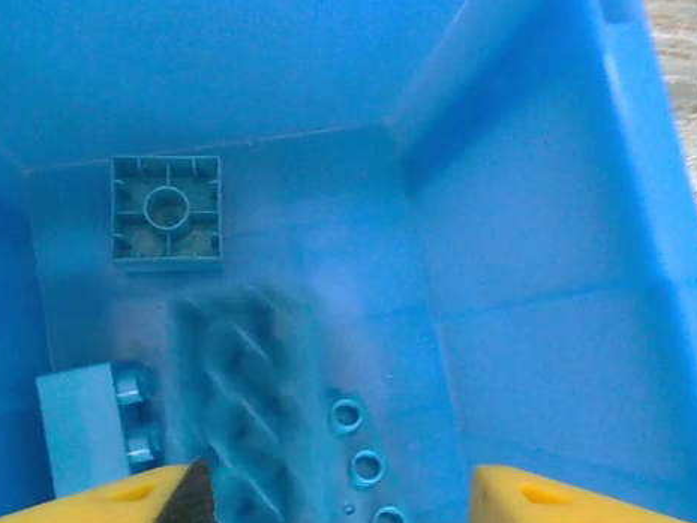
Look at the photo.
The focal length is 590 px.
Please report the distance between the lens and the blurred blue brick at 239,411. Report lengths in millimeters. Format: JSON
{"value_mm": 162}
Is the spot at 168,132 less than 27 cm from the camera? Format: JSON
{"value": true}
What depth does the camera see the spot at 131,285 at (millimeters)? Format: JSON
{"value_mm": 186}
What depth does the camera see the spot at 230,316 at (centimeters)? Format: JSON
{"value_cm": 16.9}
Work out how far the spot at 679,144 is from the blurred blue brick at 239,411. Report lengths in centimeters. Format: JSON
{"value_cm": 12.2}
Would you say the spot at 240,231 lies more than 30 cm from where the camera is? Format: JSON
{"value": false}
